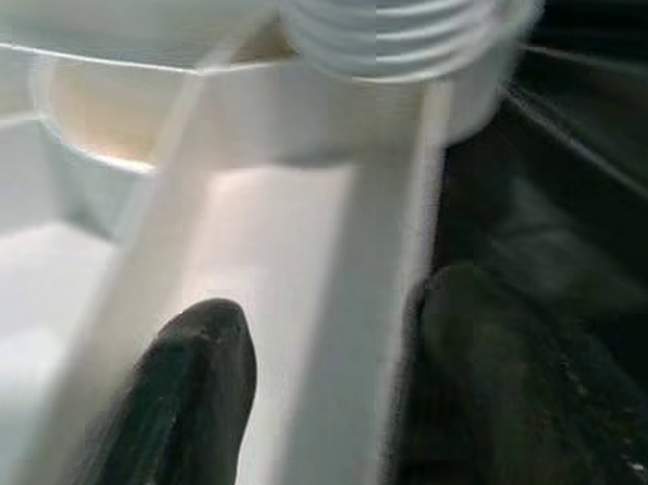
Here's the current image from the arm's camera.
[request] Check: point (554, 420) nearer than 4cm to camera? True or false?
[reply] False.
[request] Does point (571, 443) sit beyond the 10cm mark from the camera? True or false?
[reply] False.
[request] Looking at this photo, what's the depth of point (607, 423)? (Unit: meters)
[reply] 0.062m.
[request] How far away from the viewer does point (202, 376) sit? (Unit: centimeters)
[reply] 7.8cm.
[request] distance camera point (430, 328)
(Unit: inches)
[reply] 3.6in.
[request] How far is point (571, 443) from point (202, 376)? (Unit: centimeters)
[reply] 4.3cm.
